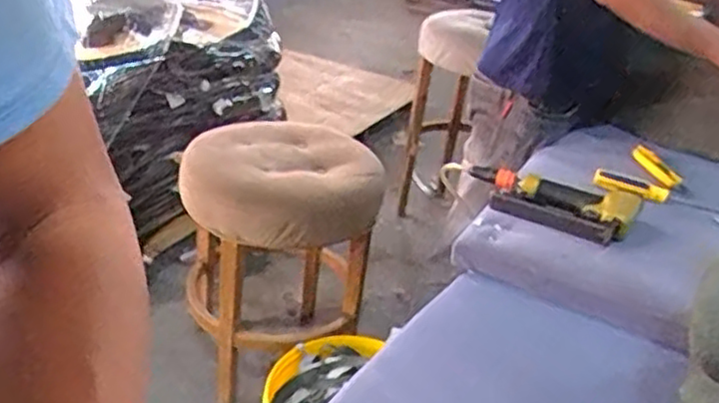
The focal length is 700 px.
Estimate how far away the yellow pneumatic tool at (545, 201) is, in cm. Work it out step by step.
Edges: (467, 171), (642, 205)
Physical span across the view: about 27.2 cm
Apparent span = sqrt((642 - 467)^2 + (205 - 171)^2) = 178 px
Depth = focal length * physical span / apparent span = 700 * 27.2 / 178 = 107.0 cm
